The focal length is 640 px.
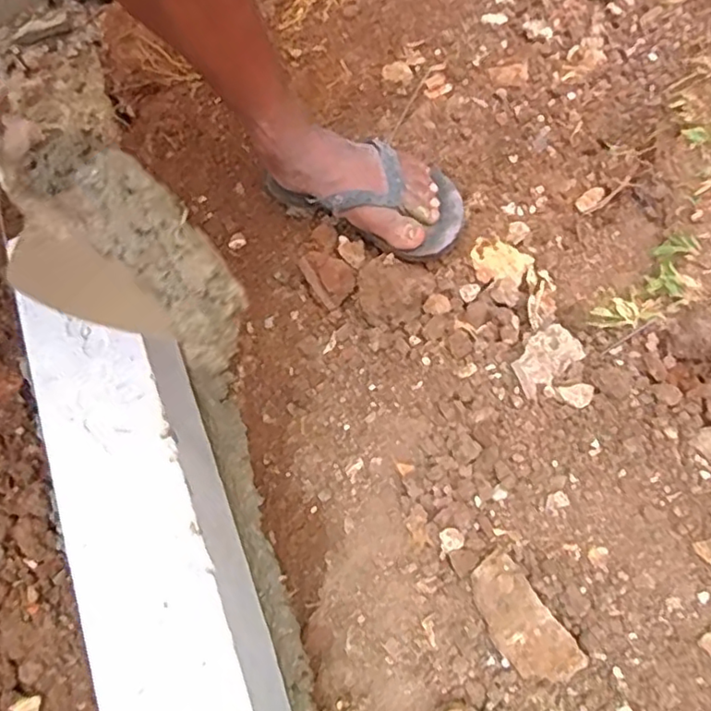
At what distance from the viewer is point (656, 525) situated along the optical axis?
46.1 centimetres

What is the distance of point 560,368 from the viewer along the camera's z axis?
529 mm

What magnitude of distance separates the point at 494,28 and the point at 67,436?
62.3 cm

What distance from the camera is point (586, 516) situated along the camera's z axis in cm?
46.6

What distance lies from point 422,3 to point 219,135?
296 millimetres

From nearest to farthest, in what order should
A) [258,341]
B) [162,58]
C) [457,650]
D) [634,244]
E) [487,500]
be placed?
[457,650]
[487,500]
[634,244]
[258,341]
[162,58]

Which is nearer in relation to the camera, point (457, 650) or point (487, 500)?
point (457, 650)

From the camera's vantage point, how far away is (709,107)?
0.537 metres

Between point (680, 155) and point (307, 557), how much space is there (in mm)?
481

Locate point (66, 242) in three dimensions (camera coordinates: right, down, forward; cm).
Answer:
(-17.0, -6.7, 37.5)

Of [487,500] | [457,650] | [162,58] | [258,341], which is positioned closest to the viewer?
[457,650]

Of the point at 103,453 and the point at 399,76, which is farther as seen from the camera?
the point at 399,76

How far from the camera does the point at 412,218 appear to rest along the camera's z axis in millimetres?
628

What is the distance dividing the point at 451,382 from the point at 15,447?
1.580 ft

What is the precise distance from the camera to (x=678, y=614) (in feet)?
1.414

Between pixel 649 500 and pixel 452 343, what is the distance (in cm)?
20.8

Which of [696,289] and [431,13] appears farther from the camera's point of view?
[431,13]

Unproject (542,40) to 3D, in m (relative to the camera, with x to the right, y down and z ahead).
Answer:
(0.207, -0.350, 0.706)

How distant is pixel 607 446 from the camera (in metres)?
0.488

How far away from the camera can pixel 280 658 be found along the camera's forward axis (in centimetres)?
56.3

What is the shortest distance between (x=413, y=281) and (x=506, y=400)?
159 mm

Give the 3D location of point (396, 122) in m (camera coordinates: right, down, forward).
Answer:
(0.047, -0.268, 0.733)

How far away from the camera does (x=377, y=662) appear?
1.629 feet
